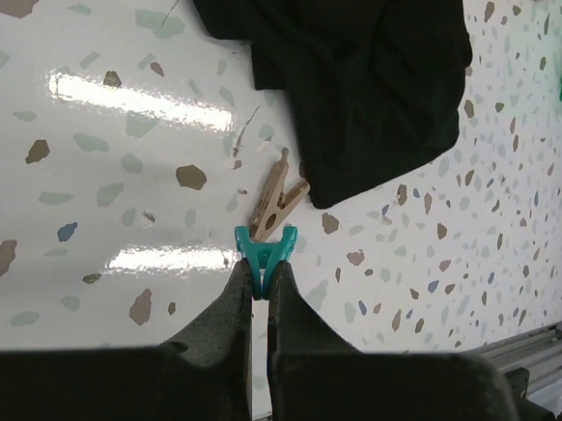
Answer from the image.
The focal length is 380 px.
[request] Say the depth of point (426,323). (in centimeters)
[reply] 38.5
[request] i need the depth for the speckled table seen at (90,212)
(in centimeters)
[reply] 19.6
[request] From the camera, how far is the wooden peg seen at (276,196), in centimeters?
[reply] 24.6
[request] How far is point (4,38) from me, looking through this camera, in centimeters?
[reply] 16.7
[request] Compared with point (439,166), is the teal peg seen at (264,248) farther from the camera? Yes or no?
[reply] no
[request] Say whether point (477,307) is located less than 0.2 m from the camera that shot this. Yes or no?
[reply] no
